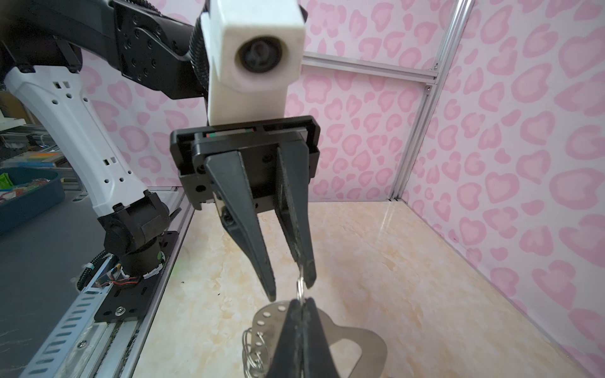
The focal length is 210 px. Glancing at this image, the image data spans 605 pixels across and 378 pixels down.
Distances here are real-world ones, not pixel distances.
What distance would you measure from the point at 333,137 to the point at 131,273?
2.032 feet

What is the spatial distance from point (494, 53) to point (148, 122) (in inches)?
36.56

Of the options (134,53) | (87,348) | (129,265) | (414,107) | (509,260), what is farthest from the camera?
(414,107)

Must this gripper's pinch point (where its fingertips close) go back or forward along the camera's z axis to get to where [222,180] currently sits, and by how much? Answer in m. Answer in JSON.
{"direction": "forward", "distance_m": 0.026}

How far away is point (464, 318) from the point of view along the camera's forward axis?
1.362 ft

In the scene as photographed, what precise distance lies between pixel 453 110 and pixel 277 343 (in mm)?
781

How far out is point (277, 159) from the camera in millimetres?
146

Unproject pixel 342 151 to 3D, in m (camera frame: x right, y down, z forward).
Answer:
(0.149, -0.125, 0.749)

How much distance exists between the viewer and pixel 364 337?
362 millimetres

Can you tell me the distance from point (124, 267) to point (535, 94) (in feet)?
2.89

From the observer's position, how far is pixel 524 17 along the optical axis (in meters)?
0.47

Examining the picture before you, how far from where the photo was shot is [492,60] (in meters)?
0.54

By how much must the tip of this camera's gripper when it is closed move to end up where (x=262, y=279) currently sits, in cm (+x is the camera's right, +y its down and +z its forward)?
(-1.9, -0.7, 1.6)

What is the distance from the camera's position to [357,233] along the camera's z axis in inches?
23.55

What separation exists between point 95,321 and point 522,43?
0.97 meters

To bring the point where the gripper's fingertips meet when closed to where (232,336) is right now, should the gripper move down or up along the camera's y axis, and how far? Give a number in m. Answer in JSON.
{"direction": "down", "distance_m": 0.170}

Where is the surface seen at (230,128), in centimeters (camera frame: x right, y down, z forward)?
(-4.8, -3.9, 14.5)

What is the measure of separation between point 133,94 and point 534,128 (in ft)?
3.15

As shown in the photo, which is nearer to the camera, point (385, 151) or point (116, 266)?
point (116, 266)

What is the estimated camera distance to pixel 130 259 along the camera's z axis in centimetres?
36.8

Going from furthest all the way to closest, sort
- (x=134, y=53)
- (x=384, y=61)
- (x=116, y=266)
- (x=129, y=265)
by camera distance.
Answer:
(x=384, y=61), (x=116, y=266), (x=129, y=265), (x=134, y=53)

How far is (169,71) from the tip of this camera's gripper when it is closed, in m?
0.21

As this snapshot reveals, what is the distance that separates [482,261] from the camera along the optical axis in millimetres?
547

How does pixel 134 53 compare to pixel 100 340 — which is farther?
pixel 100 340

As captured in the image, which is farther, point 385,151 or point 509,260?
point 385,151

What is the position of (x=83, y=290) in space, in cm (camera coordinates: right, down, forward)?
(-38.2, 16.5, 37.1)

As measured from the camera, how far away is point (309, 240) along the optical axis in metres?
0.12
